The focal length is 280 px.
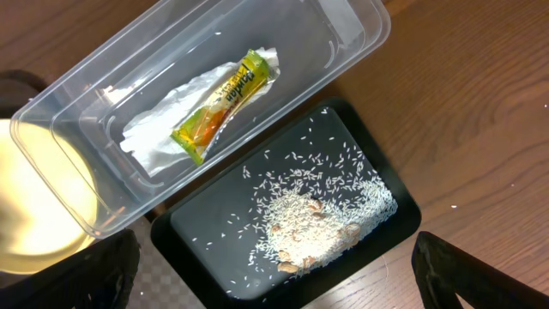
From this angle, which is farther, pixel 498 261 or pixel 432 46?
pixel 498 261

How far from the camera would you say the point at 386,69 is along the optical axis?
334 mm

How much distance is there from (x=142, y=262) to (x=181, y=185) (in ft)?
0.41

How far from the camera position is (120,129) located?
13.00 inches

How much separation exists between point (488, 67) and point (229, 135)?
0.33 m

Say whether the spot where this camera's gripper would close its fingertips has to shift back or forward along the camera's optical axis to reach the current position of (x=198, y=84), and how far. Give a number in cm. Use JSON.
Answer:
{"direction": "forward", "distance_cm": 21.4}

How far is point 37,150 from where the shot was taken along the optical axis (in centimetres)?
33.6

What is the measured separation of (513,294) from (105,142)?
372mm

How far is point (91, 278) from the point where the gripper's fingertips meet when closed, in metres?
0.05

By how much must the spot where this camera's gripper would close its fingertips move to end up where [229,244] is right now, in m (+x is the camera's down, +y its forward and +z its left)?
(0.082, 0.262, 0.054)

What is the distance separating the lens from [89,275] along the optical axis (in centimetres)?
7.2

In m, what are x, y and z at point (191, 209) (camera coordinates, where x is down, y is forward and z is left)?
(0.070, 0.351, 0.101)

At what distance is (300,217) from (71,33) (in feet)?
1.15

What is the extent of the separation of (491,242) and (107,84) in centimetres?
52.3

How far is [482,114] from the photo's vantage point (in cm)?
34.3

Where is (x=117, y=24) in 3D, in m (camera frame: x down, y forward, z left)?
(-0.149, 0.319, 0.179)

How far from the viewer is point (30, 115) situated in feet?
1.00

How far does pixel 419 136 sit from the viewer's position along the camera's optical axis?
34.5 centimetres

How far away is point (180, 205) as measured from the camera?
351mm

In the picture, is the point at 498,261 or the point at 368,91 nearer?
the point at 368,91

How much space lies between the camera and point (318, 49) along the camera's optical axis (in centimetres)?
32.5

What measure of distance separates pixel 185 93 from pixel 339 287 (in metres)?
0.31

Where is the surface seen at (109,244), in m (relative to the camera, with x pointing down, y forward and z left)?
(0.027, 0.081, 0.048)

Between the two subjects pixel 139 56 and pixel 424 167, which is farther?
pixel 424 167

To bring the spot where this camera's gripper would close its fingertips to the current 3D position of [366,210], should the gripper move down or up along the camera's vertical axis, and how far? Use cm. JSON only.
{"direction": "down", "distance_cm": 3.9}
